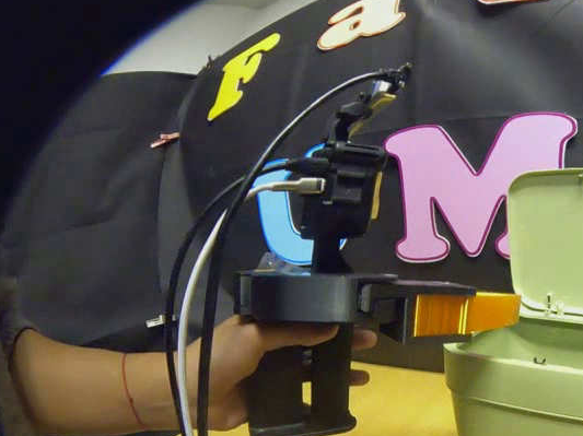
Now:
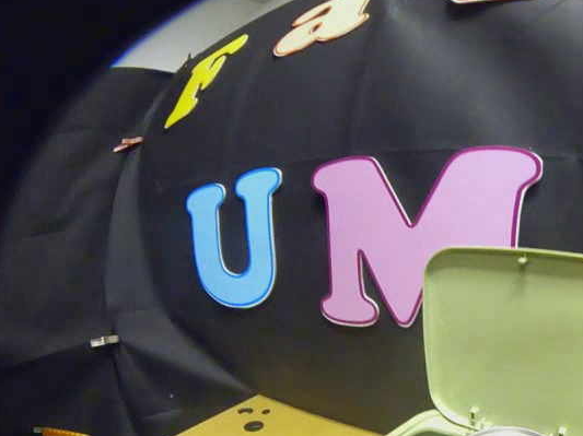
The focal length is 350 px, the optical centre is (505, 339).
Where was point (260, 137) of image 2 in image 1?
[321, 117]
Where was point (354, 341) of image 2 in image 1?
[427, 276]
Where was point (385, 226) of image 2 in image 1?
[454, 177]
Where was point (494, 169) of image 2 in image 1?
[540, 129]
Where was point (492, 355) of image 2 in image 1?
[563, 249]
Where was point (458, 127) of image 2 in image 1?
[505, 99]
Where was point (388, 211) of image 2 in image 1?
[456, 165]
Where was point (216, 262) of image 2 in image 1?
[286, 228]
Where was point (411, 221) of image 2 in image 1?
[476, 171]
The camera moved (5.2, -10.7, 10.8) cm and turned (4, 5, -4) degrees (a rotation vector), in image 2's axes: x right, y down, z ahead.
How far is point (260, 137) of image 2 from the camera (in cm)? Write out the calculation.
Match in image 1: (321, 117)
Lens distortion: too large to triangulate
Depth ≈ 39.9 cm
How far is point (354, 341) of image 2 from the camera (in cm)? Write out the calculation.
Match in image 1: (427, 276)
Lens distortion: too large to triangulate
Depth ≈ 56.1 cm
